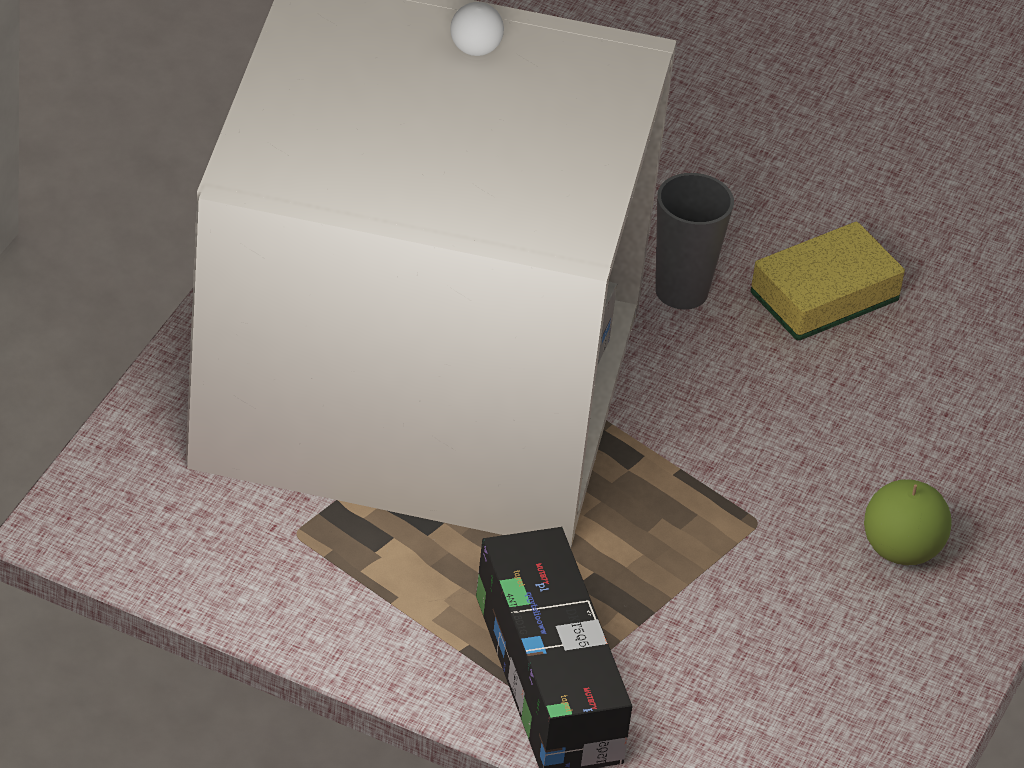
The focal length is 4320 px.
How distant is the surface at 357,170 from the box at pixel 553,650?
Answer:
~1.3 feet
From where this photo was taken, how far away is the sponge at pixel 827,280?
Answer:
Estimated at 12.1 feet.
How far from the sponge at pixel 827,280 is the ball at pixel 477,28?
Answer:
Roughly 1.4 feet.
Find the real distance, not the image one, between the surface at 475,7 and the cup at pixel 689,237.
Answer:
I get 1.0 feet.
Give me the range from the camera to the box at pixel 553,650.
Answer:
10.9 feet from the camera.
